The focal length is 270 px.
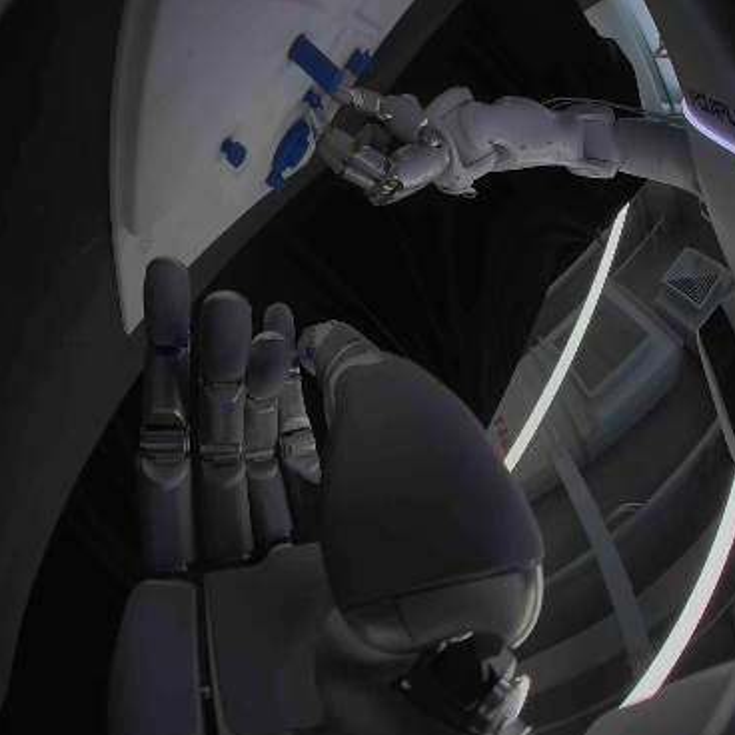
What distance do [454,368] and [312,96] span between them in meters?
1.006

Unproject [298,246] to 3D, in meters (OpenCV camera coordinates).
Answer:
(-0.163, -0.236, 0.616)

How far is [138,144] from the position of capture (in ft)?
0.232

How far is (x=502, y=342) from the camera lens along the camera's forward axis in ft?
4.159

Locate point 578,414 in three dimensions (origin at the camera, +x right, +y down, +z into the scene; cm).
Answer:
(190.0, 31.3, 200.9)

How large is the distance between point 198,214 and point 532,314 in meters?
1.595

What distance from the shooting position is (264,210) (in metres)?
0.402

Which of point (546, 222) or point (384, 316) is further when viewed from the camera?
point (546, 222)

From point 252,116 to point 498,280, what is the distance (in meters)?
1.191

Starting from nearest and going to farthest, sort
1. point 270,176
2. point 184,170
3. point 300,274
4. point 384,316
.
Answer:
point 184,170, point 270,176, point 300,274, point 384,316

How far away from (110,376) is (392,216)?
2.582 feet

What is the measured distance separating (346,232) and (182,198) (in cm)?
62.9

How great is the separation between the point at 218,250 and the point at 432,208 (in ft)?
2.480

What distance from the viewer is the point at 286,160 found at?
26.8 centimetres

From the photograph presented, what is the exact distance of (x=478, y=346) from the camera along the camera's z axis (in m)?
1.163

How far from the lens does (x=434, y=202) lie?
853mm

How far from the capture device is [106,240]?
0.332 ft

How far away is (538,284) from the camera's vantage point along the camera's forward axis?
4.233 ft

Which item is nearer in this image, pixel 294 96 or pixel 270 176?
pixel 294 96

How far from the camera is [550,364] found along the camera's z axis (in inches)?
105.25

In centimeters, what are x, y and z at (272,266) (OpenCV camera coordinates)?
(-22.6, -19.8, 60.8)

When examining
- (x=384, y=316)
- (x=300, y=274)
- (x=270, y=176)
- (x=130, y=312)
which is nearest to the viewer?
(x=130, y=312)
